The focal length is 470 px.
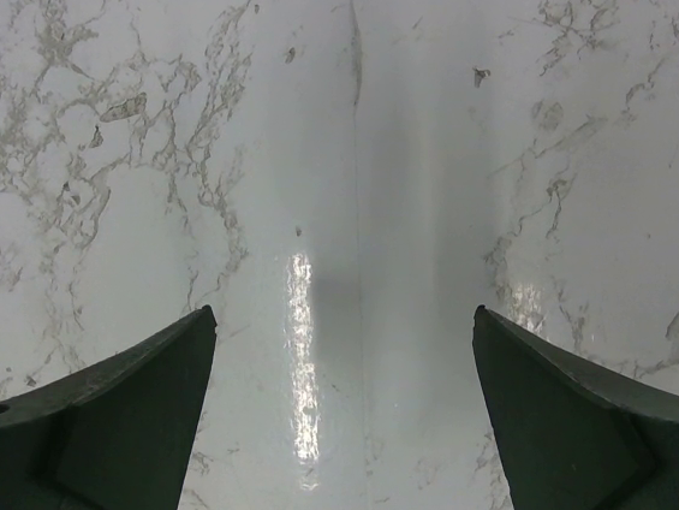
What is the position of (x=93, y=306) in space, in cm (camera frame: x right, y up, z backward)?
(-12.3, -2.5, -23.5)

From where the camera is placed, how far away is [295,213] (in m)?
0.214

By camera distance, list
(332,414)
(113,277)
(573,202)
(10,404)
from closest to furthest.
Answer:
(10,404), (573,202), (332,414), (113,277)

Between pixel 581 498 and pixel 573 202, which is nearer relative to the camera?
pixel 581 498

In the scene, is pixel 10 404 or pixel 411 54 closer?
pixel 10 404

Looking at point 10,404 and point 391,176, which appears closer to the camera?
point 10,404

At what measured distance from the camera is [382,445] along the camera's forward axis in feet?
0.683

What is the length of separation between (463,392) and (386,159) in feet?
0.349

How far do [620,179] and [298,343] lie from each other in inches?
6.01

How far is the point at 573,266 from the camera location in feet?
0.626

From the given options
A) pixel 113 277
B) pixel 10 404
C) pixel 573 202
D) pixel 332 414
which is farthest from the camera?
pixel 113 277

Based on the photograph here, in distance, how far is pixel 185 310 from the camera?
0.225m

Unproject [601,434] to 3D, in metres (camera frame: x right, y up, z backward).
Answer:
(0.042, -0.029, -0.074)

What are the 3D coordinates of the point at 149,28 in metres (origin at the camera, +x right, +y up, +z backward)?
(-0.091, 0.109, -0.226)

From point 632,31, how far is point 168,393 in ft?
0.699

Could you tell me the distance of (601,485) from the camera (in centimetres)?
7.4

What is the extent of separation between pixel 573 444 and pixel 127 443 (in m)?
0.084

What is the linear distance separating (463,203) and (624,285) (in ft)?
0.238

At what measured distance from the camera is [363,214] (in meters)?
0.207

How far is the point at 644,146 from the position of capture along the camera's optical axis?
184mm

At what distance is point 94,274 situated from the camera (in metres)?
0.235

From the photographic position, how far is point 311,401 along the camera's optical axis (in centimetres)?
21.4

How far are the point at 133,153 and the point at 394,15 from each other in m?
0.138
